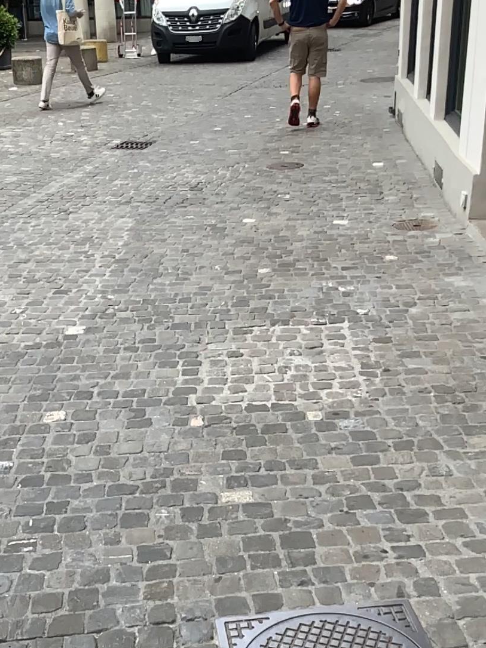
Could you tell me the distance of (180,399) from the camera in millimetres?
3834

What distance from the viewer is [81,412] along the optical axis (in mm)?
3754

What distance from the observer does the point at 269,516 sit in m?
2.97

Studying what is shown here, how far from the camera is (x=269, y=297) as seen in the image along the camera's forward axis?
493cm

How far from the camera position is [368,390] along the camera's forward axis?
383 centimetres

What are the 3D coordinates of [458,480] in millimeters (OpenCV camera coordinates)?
(700, 511, 3124)

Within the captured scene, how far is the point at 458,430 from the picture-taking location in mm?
3458

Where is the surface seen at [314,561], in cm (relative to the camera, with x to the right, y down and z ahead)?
(21, 69, 273)

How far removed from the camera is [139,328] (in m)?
4.62

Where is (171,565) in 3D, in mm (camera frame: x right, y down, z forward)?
(-208, 705, 2729)

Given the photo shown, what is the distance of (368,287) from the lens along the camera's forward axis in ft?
16.4

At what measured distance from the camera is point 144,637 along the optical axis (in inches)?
95.1
